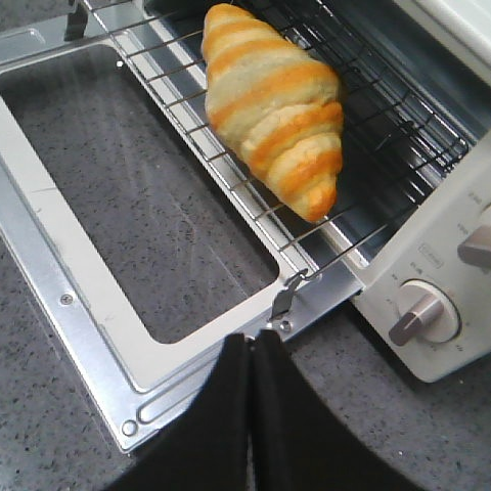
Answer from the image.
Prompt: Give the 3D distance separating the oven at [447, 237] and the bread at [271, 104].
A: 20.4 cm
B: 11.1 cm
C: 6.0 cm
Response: B

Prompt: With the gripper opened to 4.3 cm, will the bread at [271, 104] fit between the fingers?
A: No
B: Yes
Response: A

